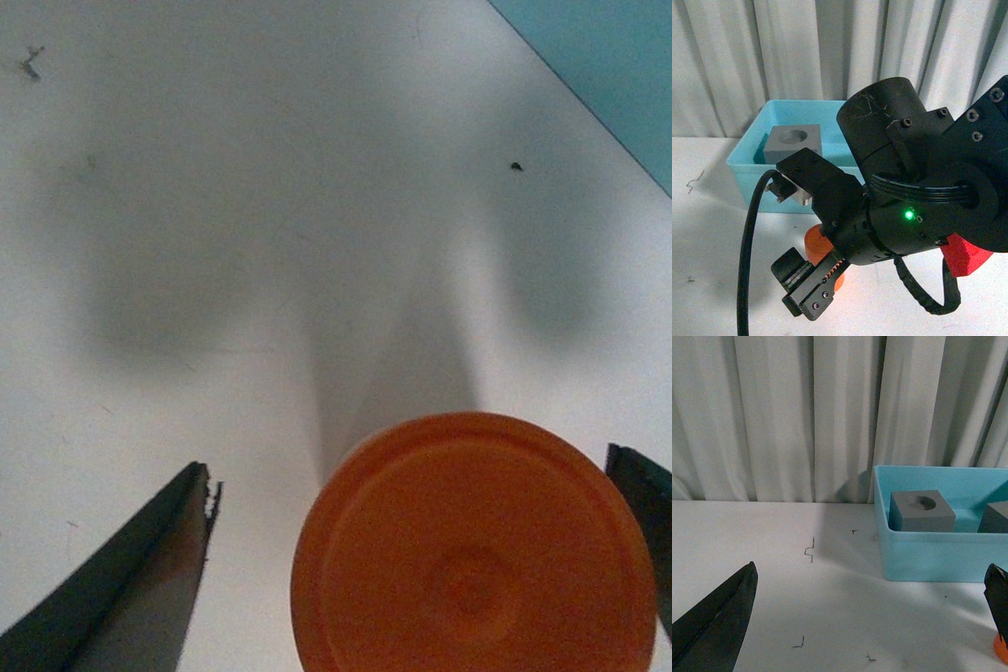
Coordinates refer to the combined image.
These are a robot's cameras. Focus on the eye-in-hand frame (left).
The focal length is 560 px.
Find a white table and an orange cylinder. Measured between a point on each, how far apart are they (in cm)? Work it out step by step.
White table: pixel (172, 210), depth ≈ 15.7 cm
Orange cylinder: pixel (472, 562), depth ≈ 6.9 cm
Gap in the image plane ≈ 9.1 cm
Depth gap = 15.7 - 6.9 = 8.8 cm
Total distance = sqrt(gap in the image plane^2 + depth gap^2) = sqrt(9.1^2 + 8.8^2) = 12.7 cm
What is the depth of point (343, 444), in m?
0.145
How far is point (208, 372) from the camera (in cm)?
15.0
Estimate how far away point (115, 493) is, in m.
0.146
